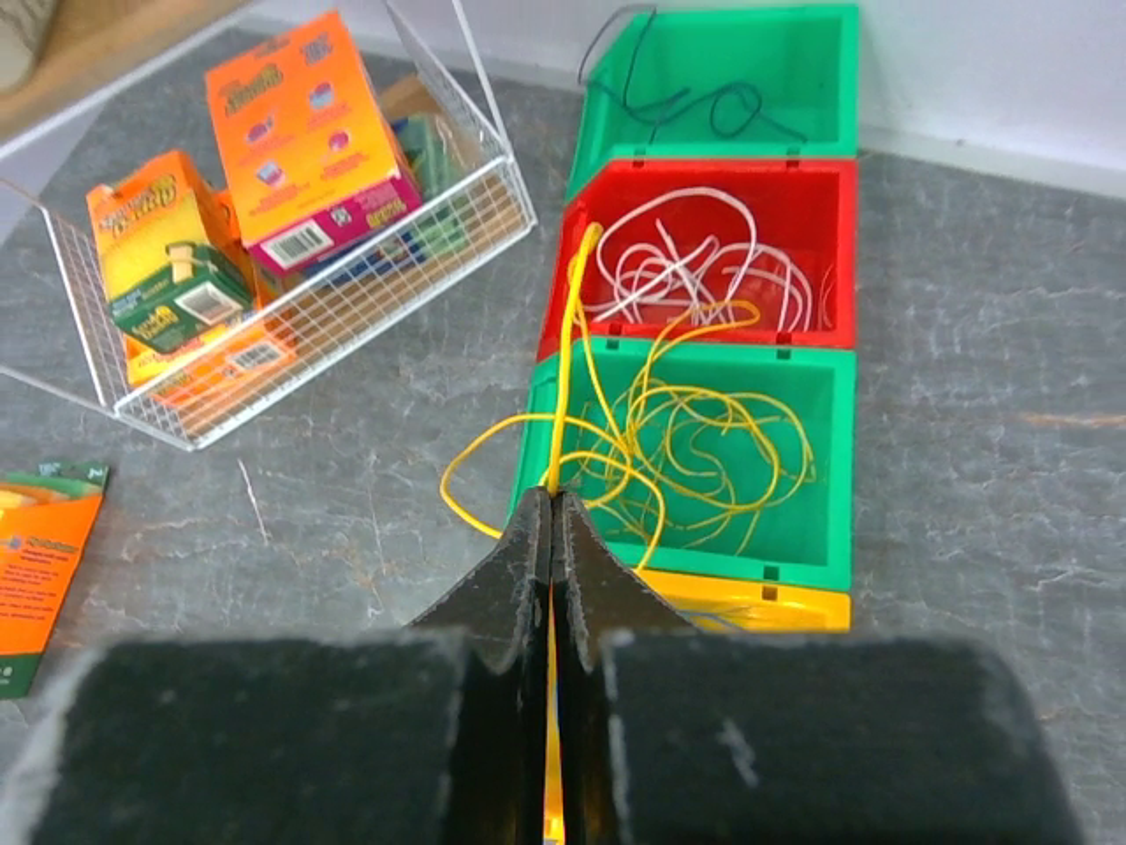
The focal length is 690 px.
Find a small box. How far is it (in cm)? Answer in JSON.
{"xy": [319, 175], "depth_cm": 40.5}
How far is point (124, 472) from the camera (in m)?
0.499
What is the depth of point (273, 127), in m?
0.425
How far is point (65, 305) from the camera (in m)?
0.570
